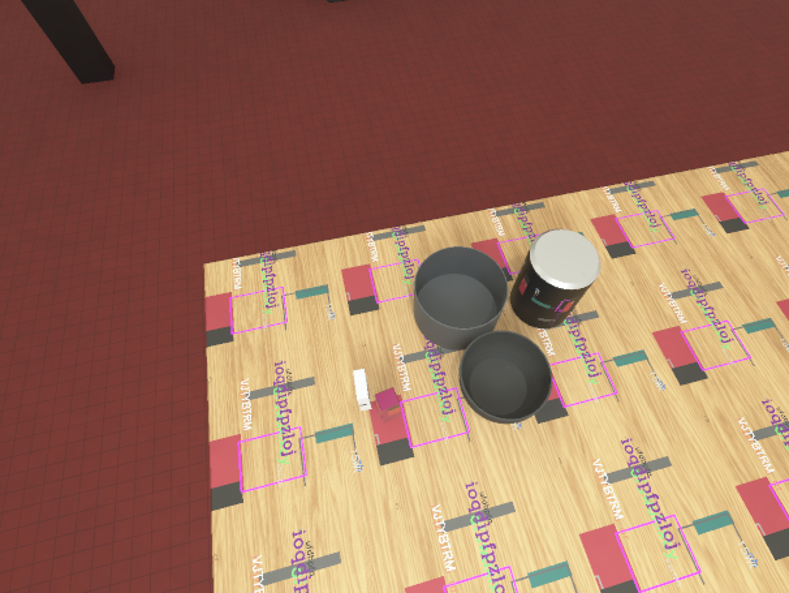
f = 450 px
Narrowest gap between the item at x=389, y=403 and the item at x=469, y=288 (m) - 0.081 m
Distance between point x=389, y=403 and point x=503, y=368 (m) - 0.146 m
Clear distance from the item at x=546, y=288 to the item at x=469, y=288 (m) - 0.016 m
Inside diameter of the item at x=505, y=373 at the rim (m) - 0.091 m
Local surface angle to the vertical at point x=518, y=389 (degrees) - 89°
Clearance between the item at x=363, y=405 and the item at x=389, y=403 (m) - 0.007 m
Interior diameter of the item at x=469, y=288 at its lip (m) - 0.102 m
